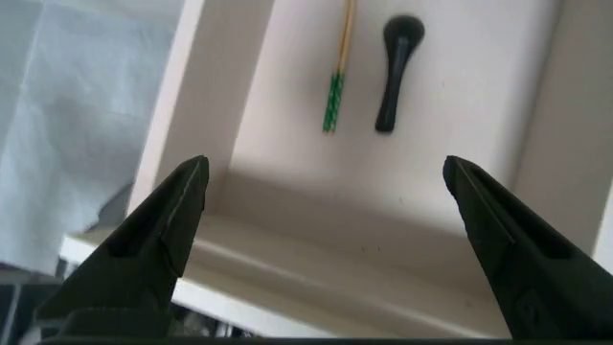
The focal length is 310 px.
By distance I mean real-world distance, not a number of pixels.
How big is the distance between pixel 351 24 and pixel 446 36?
0.383 ft

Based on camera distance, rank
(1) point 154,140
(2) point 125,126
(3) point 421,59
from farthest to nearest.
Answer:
(2) point 125,126 > (3) point 421,59 > (1) point 154,140

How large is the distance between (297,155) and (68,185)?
0.94 metres

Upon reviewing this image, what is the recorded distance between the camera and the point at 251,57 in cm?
37.9

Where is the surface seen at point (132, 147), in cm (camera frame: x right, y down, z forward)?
(-50.7, -7.2, 91.6)

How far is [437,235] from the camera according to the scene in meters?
0.36

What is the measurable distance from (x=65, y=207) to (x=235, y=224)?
914mm

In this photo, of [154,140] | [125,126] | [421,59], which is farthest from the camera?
[125,126]

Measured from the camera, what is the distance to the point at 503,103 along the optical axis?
352 mm

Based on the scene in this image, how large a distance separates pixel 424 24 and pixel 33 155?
1195 millimetres

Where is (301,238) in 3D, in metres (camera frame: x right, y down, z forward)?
(-0.004, 0.081, 0.378)

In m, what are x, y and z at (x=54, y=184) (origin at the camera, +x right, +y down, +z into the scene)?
(-0.794, 0.041, 0.979)

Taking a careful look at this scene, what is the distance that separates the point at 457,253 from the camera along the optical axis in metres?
0.36

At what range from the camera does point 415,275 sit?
1.181 feet

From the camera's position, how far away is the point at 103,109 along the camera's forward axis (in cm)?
93.5

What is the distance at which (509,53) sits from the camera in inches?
13.93

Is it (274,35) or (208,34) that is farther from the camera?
(274,35)

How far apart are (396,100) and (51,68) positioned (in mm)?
1105

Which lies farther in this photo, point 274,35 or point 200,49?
point 274,35

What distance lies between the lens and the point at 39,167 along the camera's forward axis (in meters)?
0.99

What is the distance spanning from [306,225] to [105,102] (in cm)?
86.5

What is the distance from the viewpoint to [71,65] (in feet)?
3.14

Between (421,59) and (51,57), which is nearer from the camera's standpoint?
(421,59)
